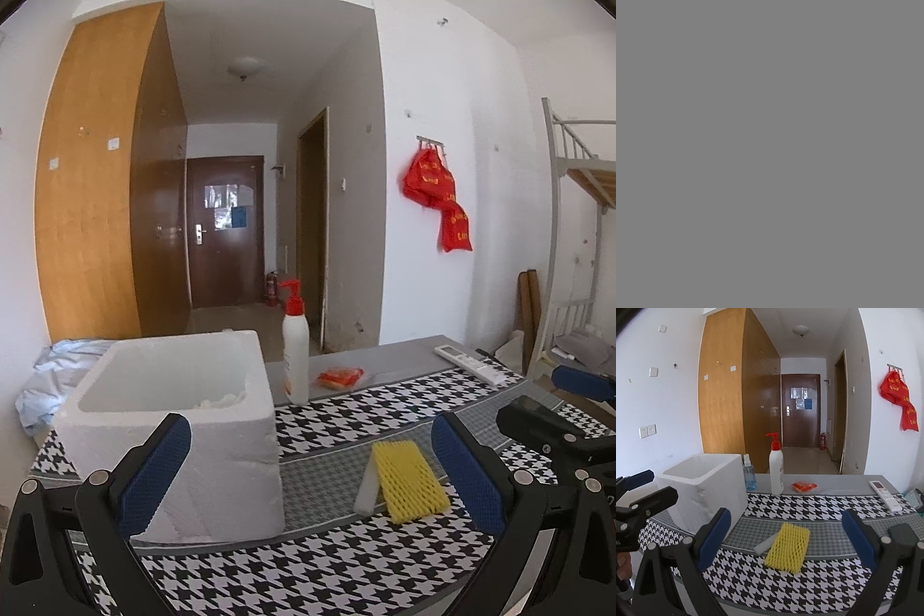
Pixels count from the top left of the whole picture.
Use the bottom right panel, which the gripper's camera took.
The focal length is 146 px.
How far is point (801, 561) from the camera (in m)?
0.235
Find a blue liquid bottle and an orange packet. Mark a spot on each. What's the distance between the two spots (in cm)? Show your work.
Blue liquid bottle: pixel (749, 473), depth ≈ 49.5 cm
Orange packet: pixel (804, 486), depth ≈ 47.9 cm
Difference in the image plane ≈ 19.3 cm
Depth difference = 49.5 − 47.9 = 1.6 cm
Distance = √(difference in the image plane² + depth difference²) = √(19.3² + 1.6²) = 19.4 cm
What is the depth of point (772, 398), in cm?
266.4
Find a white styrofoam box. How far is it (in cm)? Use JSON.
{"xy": [703, 488], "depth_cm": 22.5}
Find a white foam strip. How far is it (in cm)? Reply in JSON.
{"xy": [765, 544], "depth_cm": 27.8}
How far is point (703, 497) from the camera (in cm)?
22.8
